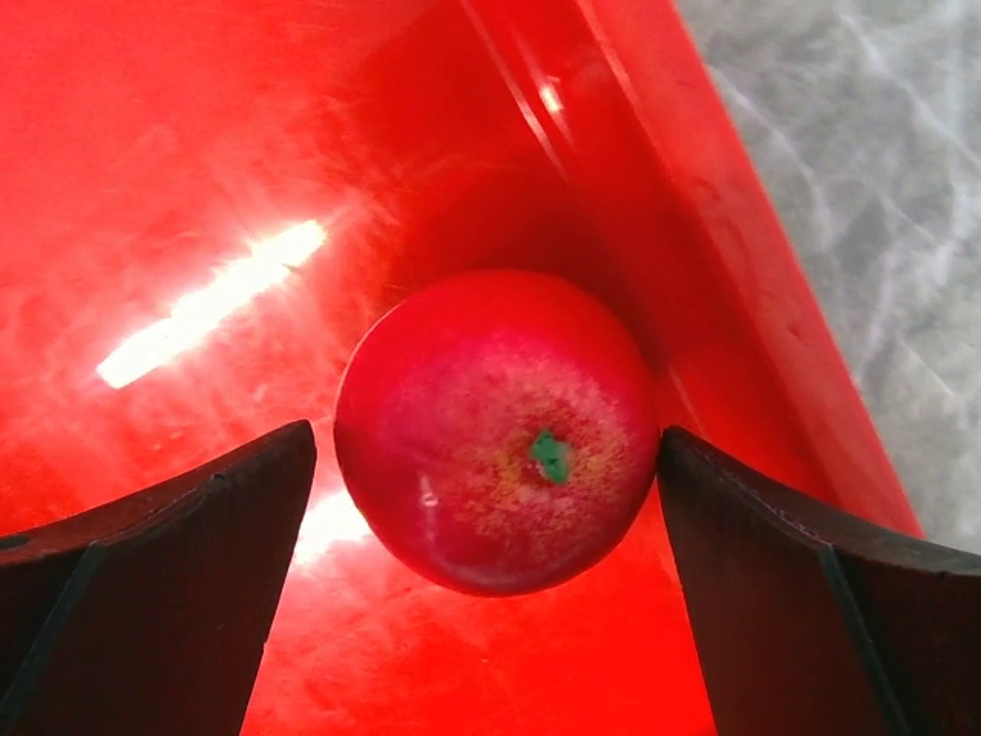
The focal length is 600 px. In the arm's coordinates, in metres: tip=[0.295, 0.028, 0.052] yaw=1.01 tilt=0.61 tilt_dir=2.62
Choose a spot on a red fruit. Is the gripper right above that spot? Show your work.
Red fruit: pixel (495, 422)
Going straight down, the gripper lands at: (481, 439)
Gap right in the image ≈ 0.005 m
Gap up in the image ≈ 0.014 m
Image right, in the arm's axes = (cos(yaw), sin(yaw)) = (cos(1.01), sin(1.01)) = (0.532, 0.847)
Image up, in the arm's axes = (-sin(yaw), cos(yaw)) = (-0.847, 0.532)
Move = gap right × image right + gap up × image up = 0.005 × (0.532, 0.847) + 0.014 × (-0.847, 0.532) = (-0.009, 0.012) m
Goal = tip + move = (0.295, 0.028) + (-0.009, 0.012) = (0.286, 0.040) m
Length of the move = √((-0.009)² + 0.012²) = 0.015 m
Lined up (within 0.02 m)? 0.015 < 0.02, so yes
